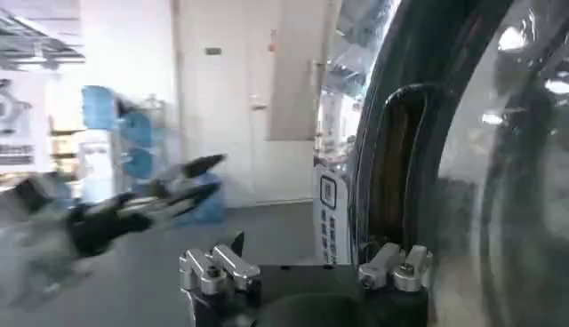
The surface at 135,102 appears at a camera distance of 3.00 m.
The surface at 235,141 appears at a camera distance of 3.13 m.
The surface at 165,142 appears at a camera distance of 3.05 m.
The surface at 283,57 appears at a camera distance of 1.30 m.
